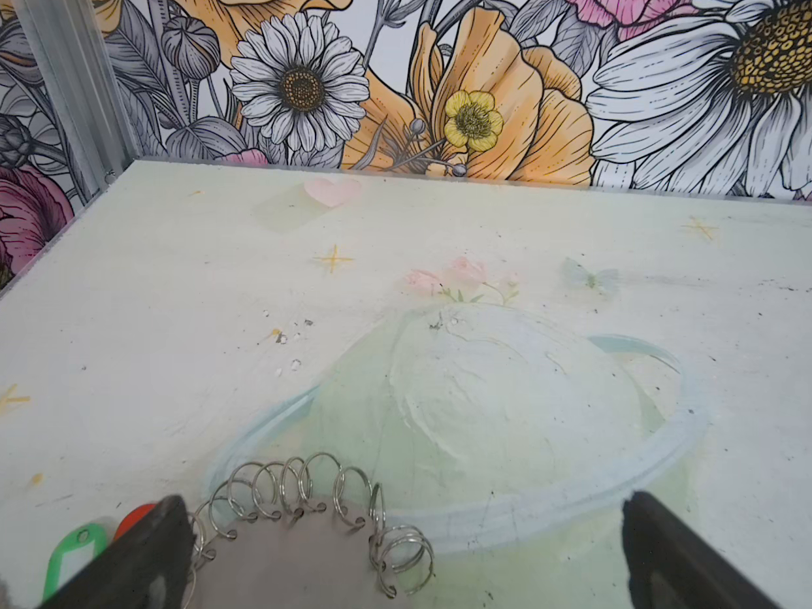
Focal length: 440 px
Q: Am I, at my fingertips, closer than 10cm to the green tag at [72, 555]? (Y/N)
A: N
